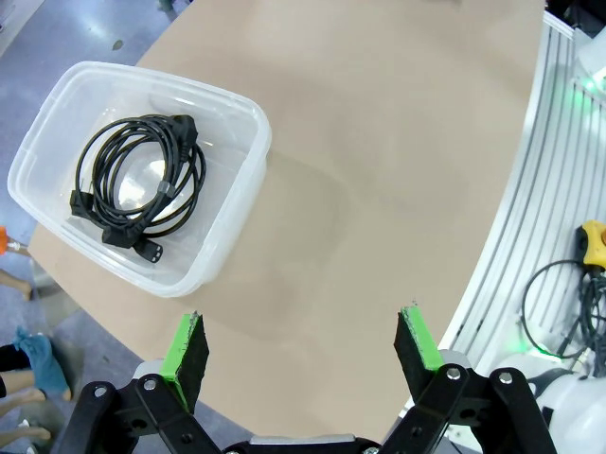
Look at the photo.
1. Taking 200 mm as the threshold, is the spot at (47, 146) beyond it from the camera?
yes
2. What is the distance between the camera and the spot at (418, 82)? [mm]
about 441 mm
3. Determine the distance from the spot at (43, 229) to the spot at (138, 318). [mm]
about 237 mm
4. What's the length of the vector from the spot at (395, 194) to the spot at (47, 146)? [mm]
about 481 mm
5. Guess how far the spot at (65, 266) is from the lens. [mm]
about 423 mm
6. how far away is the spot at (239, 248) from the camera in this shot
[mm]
about 411 mm
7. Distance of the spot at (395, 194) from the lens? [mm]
about 411 mm
